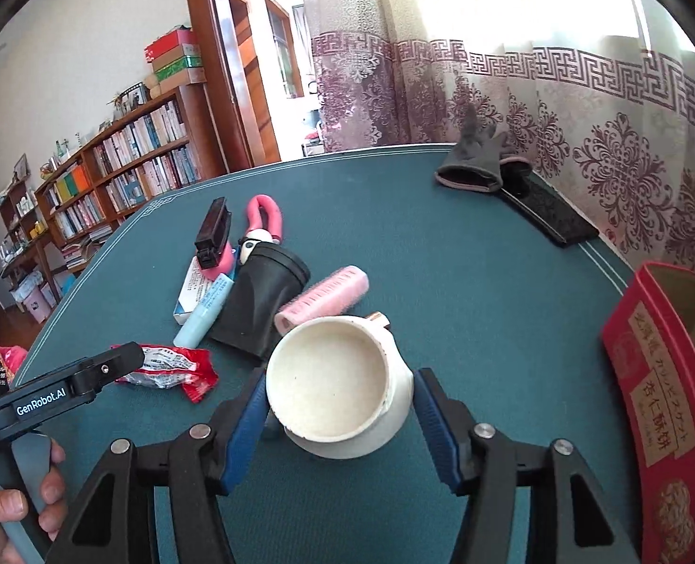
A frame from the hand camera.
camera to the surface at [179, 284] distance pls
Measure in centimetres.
The depth is 27.6 cm.
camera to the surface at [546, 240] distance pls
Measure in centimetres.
The depth is 24.1 cm.
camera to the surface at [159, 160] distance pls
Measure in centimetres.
The depth is 119.7 cm.
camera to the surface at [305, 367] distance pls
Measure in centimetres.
The depth is 10.9 cm.
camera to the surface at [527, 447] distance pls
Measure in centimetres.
The depth is 6.5 cm.
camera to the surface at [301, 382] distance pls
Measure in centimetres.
The depth is 10.6 cm.
